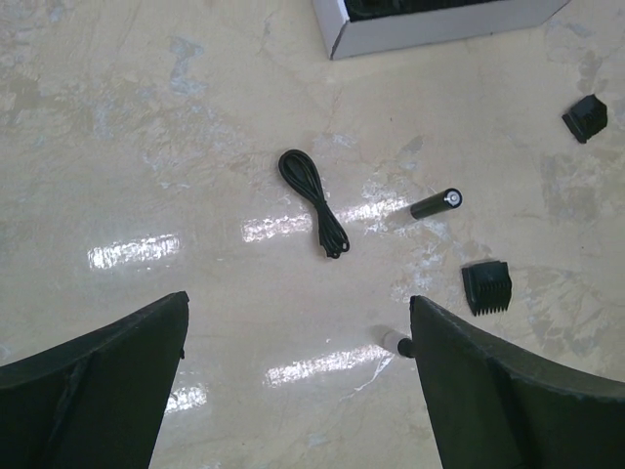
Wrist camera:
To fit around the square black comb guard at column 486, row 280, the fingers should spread 4.9 centimeters.
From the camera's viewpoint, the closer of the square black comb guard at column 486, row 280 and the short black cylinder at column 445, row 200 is the short black cylinder.
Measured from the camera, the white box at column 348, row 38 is 36.1 centimeters away.
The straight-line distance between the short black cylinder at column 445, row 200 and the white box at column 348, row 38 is 18.1 centimeters.
